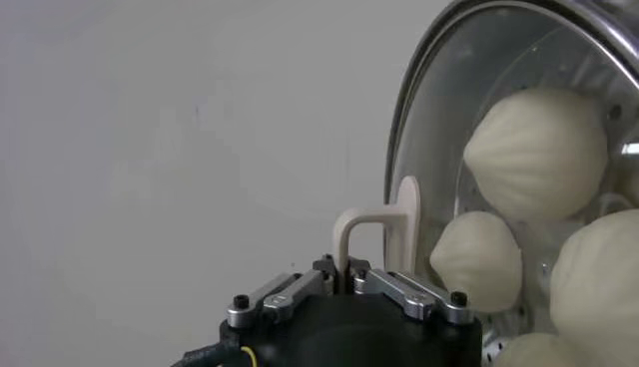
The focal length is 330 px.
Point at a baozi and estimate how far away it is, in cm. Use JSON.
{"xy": [535, 155], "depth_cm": 16.5}
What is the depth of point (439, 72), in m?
0.240
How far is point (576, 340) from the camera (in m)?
0.123
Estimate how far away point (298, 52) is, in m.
0.471
